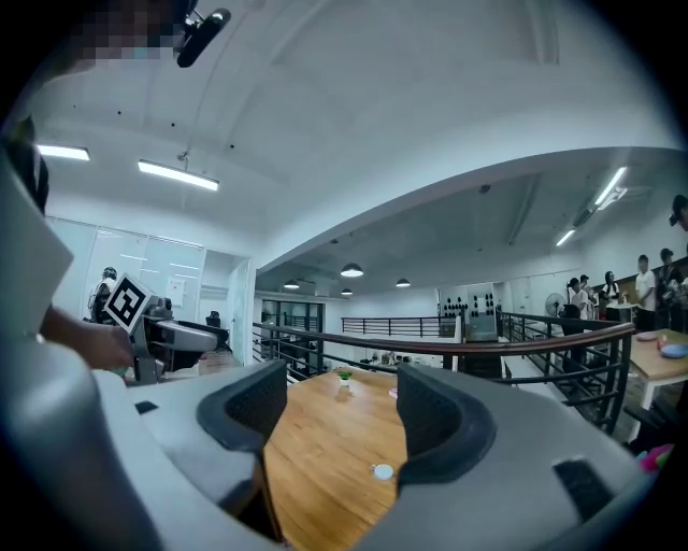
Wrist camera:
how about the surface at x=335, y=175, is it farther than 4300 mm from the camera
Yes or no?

No

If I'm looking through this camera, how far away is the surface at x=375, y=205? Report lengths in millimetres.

1370 mm

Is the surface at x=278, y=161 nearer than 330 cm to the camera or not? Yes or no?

Yes

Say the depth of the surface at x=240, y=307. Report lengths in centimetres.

310.2 cm

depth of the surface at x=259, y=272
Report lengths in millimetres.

3378 mm

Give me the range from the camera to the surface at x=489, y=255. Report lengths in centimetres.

442.8 cm

